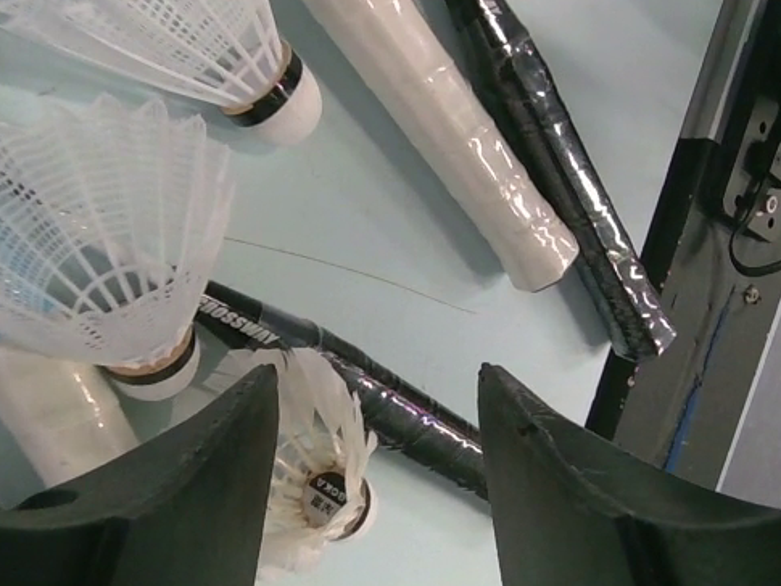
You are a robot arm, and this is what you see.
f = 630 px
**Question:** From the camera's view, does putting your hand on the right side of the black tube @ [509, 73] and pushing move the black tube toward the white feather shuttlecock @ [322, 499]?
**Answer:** yes

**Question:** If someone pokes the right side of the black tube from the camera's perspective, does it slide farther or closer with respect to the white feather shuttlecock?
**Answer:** closer

